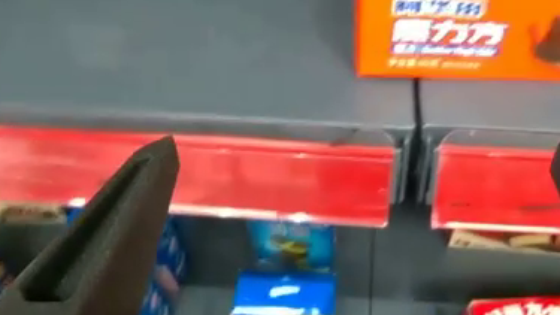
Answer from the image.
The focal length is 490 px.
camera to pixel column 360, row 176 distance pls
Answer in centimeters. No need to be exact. It's 22 centimeters away.
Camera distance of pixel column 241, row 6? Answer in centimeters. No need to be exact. 29 centimeters or so.
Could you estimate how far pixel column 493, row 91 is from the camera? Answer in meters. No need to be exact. Approximately 0.23 meters.
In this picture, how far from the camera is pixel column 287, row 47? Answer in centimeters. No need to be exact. It's about 26 centimeters away.
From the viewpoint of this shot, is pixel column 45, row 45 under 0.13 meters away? No
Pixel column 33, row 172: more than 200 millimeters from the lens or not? Yes
